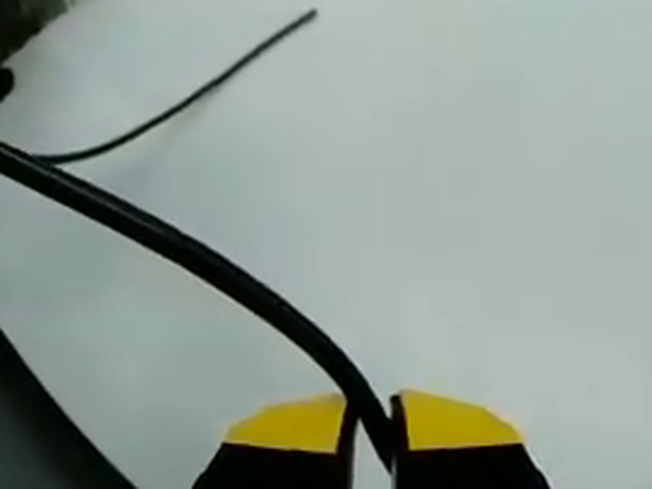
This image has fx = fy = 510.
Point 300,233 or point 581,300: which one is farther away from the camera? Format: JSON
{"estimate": "point 300,233"}

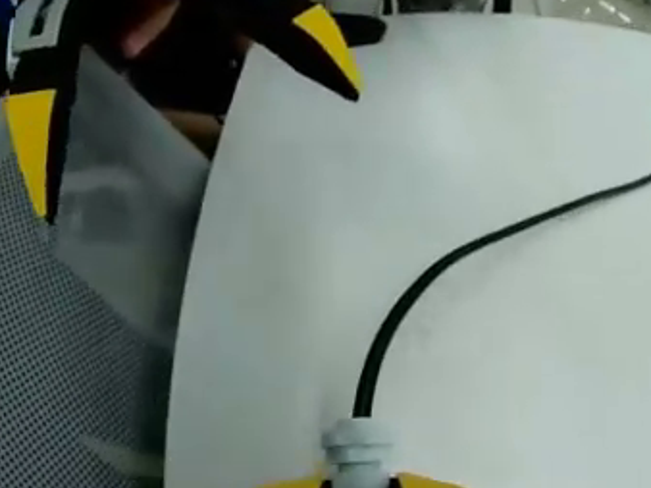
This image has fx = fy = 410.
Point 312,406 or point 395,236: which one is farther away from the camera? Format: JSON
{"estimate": "point 395,236"}

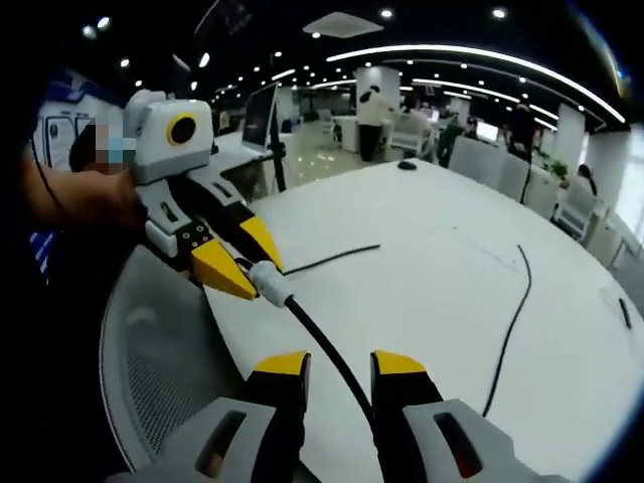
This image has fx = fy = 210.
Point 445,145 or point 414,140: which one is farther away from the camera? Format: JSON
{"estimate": "point 414,140"}

